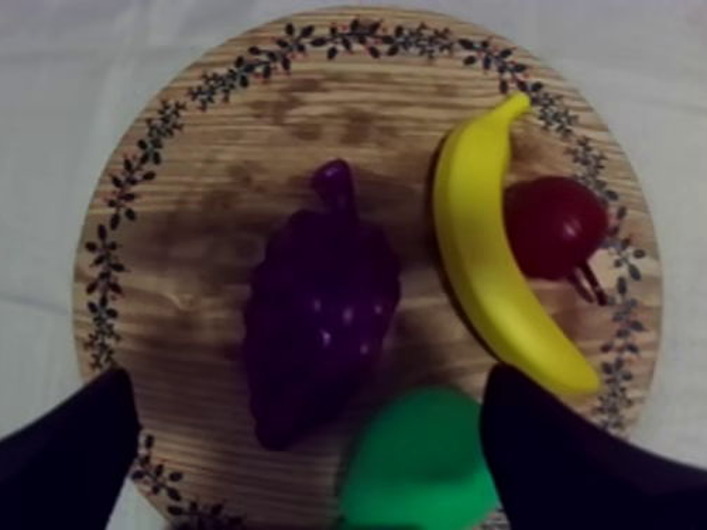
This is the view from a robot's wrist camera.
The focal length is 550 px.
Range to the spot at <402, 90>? approx. 27.2 cm
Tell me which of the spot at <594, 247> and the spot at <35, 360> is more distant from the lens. the spot at <35, 360>
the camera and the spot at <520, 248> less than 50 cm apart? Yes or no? yes
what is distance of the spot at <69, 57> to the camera approx. 29.6 cm
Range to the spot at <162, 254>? approx. 27.1 cm
